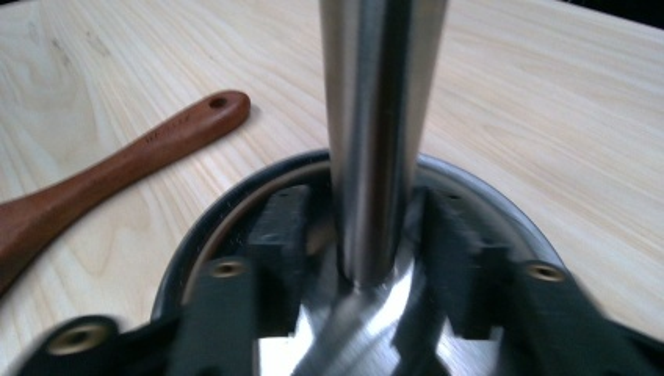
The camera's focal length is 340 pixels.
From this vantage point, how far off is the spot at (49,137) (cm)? I'd say 19 centimeters.
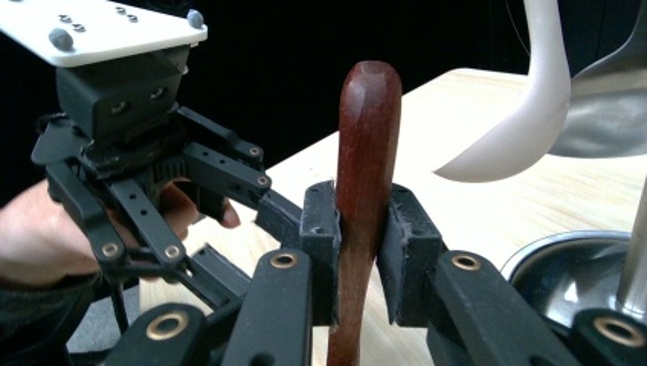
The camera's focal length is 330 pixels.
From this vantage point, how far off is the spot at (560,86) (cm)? I'd say 15 centimeters.
